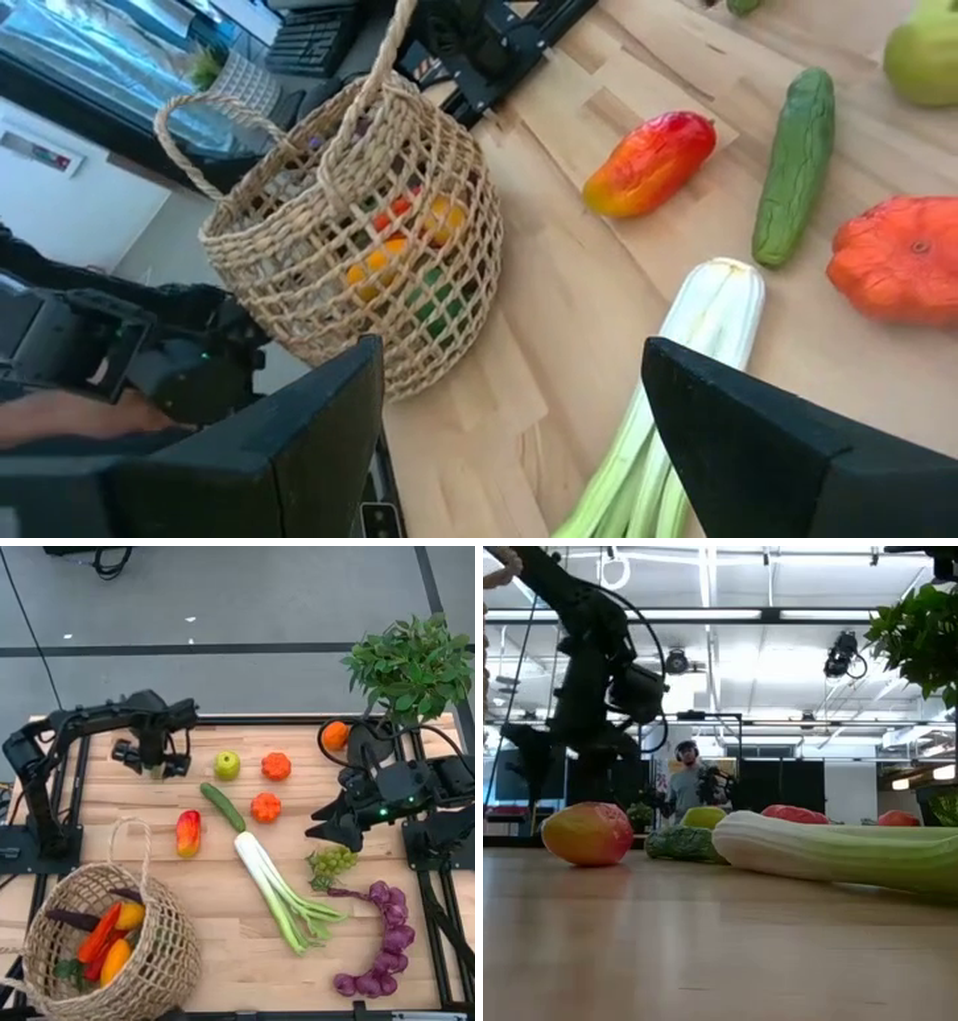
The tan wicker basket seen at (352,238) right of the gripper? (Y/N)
N
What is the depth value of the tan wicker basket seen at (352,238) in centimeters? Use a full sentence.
In this image, the depth of the tan wicker basket seen at (352,238) is roughly 42 cm.
